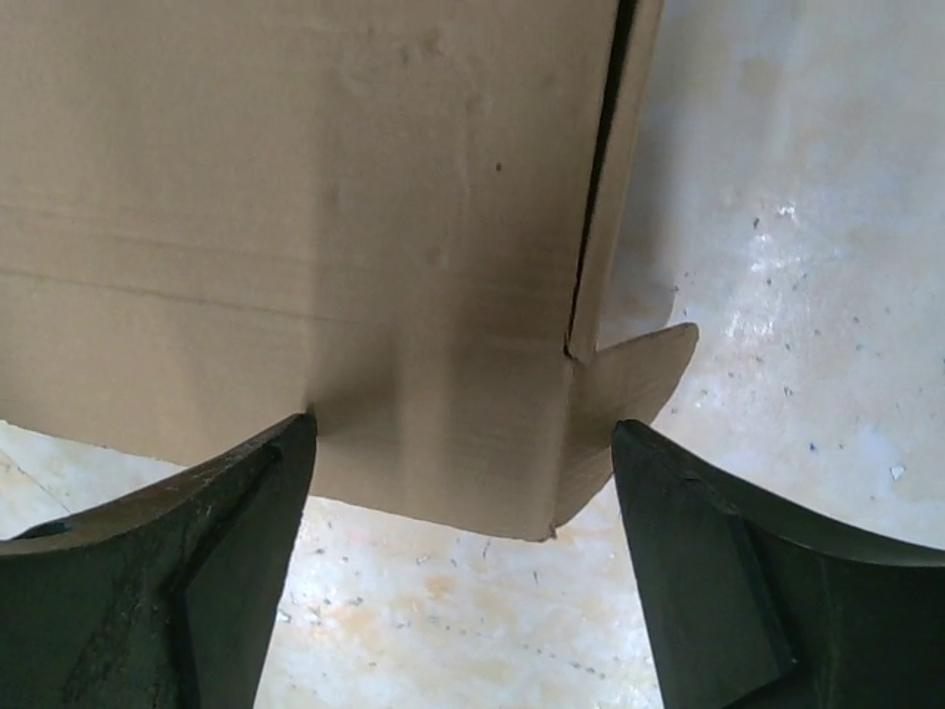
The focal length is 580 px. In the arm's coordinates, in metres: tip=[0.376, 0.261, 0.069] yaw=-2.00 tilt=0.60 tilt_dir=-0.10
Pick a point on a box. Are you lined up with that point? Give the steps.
Box: at (276, 207)
Where the gripper would land if it went straight down: (457, 437)
Offset right in the picture ≈ -0.037 m
Offset up in the picture ≈ 0.057 m
Picture right, in the arm's axes = (cos(yaw), sin(yaw)) = (cos(-2.00), sin(-2.00)) = (-0.416, -0.909)
Picture up, in the arm's axes = (-sin(yaw), cos(yaw)) = (0.909, -0.416)
Move = offset right × picture right + offset up × picture up = -0.037 × (-0.416, -0.909) + 0.057 × (0.909, -0.416) = (0.067, 0.010) m
Goal = tip + move = (0.376, 0.261) + (0.067, 0.010) = (0.443, 0.271) m
Distance to move = √(0.067² + 0.010²) = 0.068 m
Lined up (within 0.02 m)? 0.068 ≥ 0.02, so no
